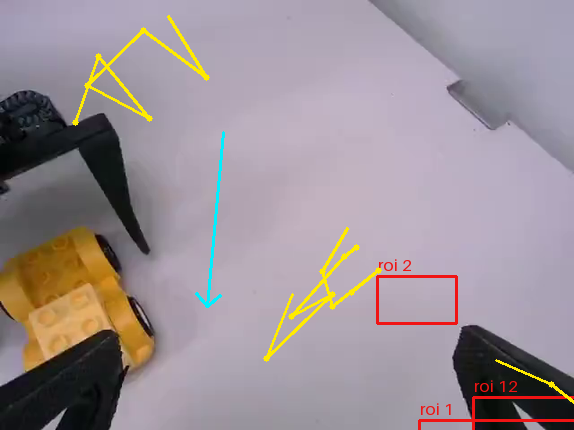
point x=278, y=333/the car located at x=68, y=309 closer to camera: The car located at x=68, y=309.
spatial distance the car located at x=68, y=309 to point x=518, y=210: 337 millimetres.
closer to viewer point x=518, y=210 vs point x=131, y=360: Point x=131, y=360.
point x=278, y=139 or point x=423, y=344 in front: Point x=423, y=344.
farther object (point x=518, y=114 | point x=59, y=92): Point x=518, y=114.
